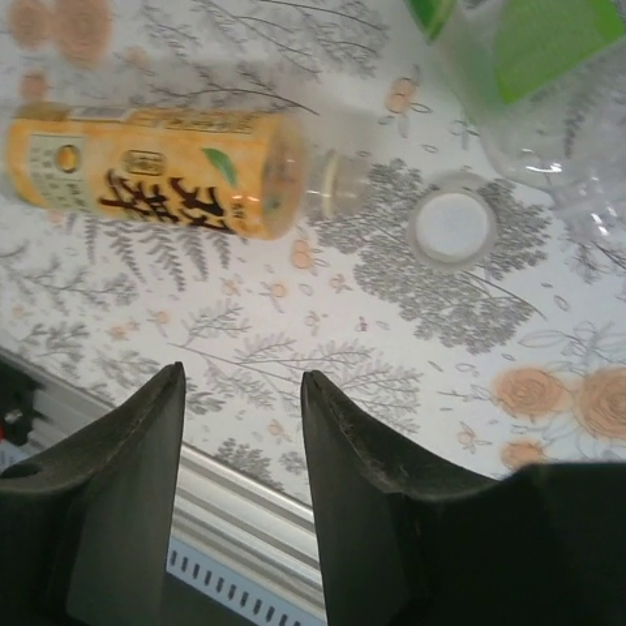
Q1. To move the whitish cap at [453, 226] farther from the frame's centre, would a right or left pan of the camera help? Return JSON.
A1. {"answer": "left"}

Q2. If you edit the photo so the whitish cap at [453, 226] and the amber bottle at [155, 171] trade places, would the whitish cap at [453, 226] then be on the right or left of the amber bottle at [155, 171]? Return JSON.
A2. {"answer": "left"}

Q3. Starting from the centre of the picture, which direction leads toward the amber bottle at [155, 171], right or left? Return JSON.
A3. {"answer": "left"}

